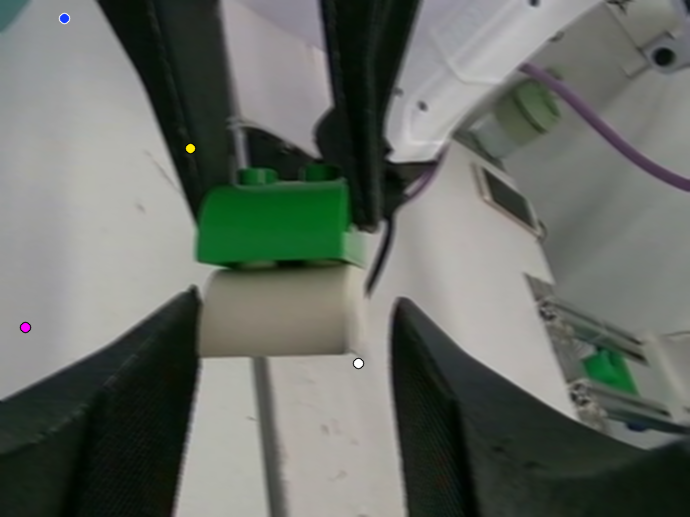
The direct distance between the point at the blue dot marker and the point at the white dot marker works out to 372 mm.
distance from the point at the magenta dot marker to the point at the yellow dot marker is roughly 284 mm
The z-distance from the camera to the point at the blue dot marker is 534 mm.
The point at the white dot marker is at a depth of 593 mm.
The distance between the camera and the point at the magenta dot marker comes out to 385 mm.
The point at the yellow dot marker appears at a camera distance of 151 mm.
